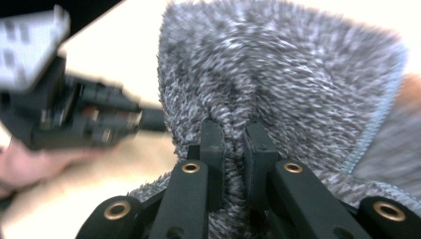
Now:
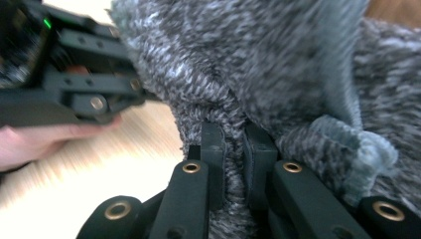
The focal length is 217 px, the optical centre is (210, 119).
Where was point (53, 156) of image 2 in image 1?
[60, 176]
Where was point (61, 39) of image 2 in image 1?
[86, 92]
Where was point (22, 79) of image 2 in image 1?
[64, 118]
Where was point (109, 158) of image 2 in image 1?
[107, 178]
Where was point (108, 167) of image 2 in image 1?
[105, 185]
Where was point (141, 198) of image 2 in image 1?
hidden
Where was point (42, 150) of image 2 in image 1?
[55, 169]
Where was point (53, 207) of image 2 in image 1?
[57, 218]
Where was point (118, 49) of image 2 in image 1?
[123, 98]
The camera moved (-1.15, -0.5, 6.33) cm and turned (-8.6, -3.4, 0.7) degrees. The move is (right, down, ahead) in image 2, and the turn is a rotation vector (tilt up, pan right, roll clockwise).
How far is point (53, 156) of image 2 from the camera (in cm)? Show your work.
Same point in image 1: (60, 176)
Lens distortion: small
Without the rotation = (60, 176) rotated by (8.6, 3.4, -0.7) degrees = (82, 142)
Parallax in x = 82 - 53 = 29 px
Pixels from centre = 82 - 210 = -128 px
Depth = (focal length * move right - pixels from centre * move ahead) / parallax = (217 * (-1.15) - (-128) * 6.33) / 29 = (-249.55 - (-810.24)) / 29 = 560.69 / 29 = 19.3 cm
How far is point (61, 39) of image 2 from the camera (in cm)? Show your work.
Same point in image 1: (86, 92)
Lens distortion: small
Without the rotation = (86, 92) rotated by (8.6, 3.4, -0.7) degrees = (99, 61)
Parallax in x = 99 - 61 = 38 px
Pixels from centre = 99 - 210 = -111 px
Depth = (focal length * move right - pixels from centre * move ahead) / parallax = (217 * (-1.15) - (-111) * 6.33) / 38 = (-249.55 - (-702.63)) / 38 = 453.08 / 38 = 11.9 cm
